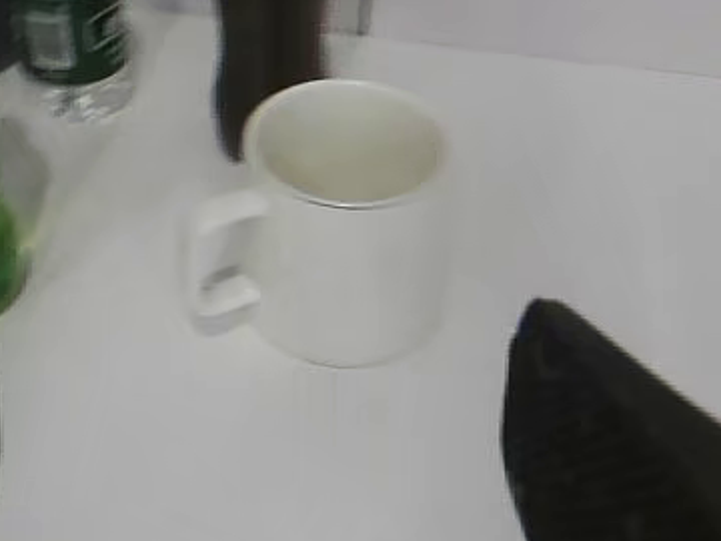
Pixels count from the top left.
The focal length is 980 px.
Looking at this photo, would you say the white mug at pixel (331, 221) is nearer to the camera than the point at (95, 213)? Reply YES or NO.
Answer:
YES
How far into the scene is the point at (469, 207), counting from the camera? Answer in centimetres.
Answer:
44.4 centimetres
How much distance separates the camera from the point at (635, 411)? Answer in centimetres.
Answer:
9.3 centimetres
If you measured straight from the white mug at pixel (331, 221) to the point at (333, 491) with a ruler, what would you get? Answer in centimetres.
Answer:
9.2 centimetres
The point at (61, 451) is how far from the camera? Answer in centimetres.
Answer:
34.8 centimetres
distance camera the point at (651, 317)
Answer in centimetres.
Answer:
40.5 centimetres
